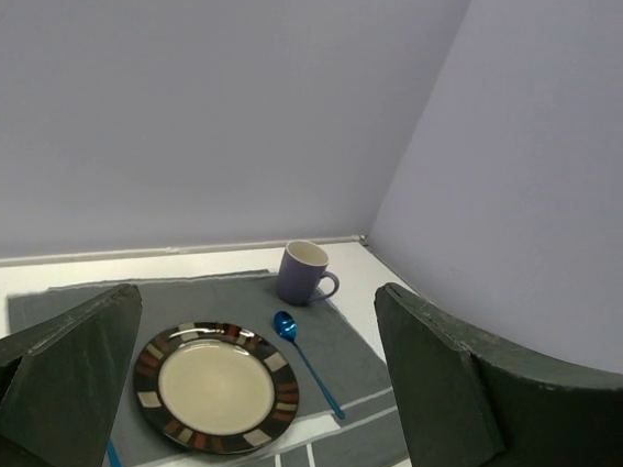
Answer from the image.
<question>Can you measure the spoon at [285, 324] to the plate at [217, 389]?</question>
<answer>That's roughly 17.9 cm.</answer>
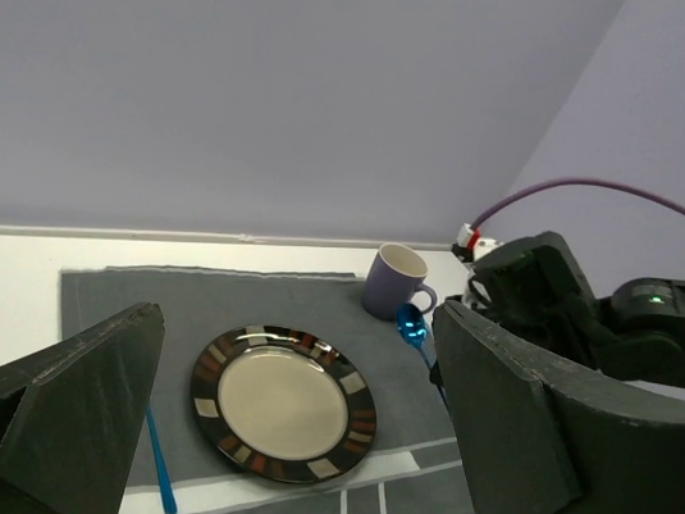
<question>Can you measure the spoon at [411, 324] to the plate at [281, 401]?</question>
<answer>That's roughly 18.5 cm.</answer>
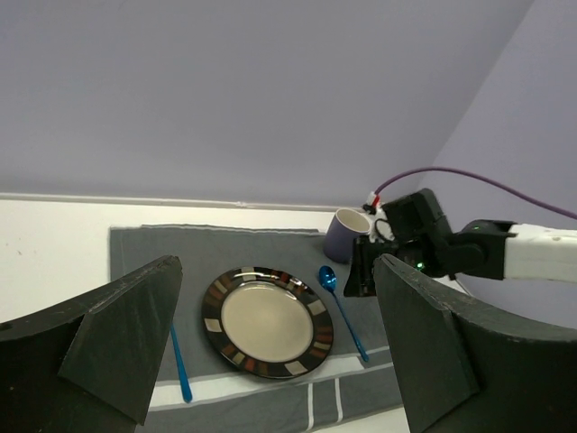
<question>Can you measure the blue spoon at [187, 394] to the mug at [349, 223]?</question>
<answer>That's roughly 48.0 cm.</answer>
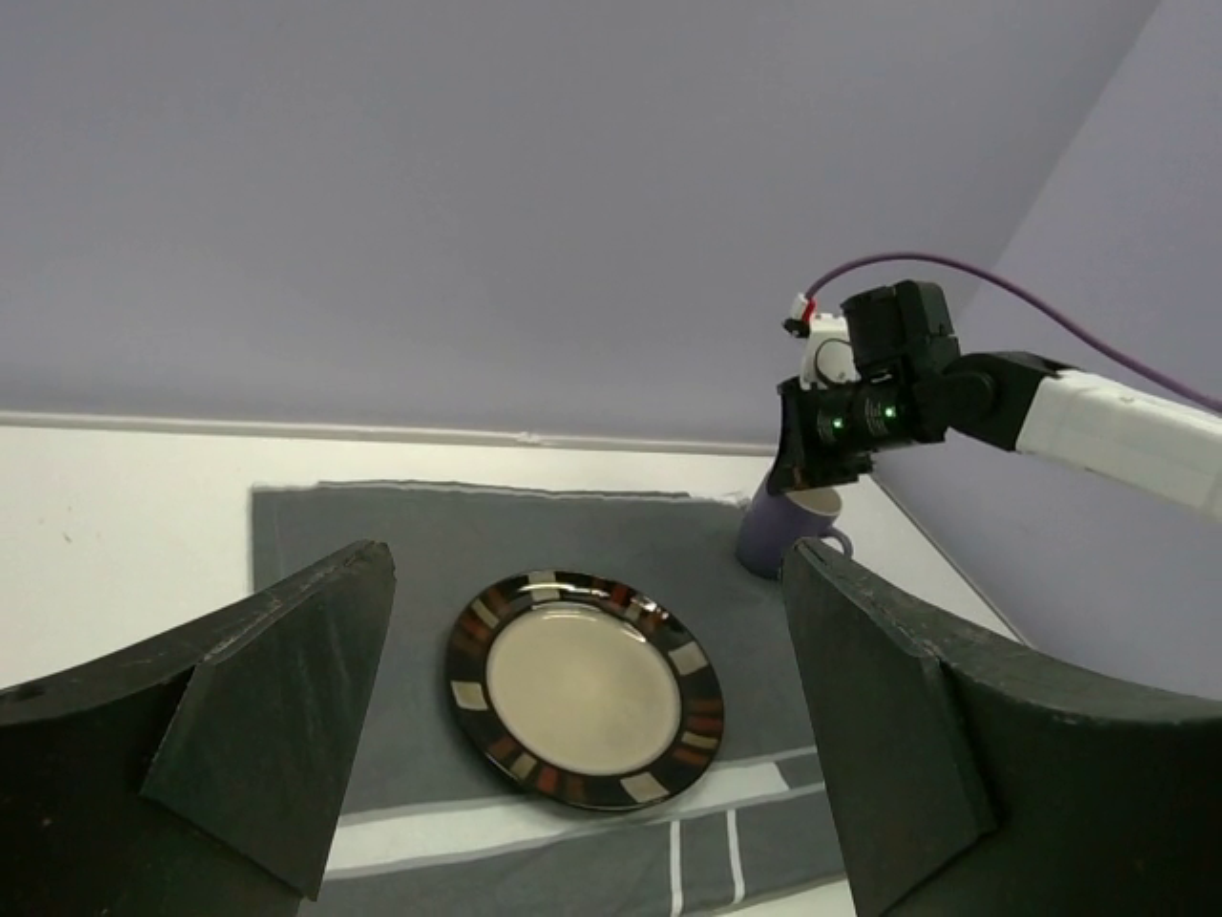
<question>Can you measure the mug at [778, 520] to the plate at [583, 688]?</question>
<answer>That's roughly 27.3 cm.</answer>
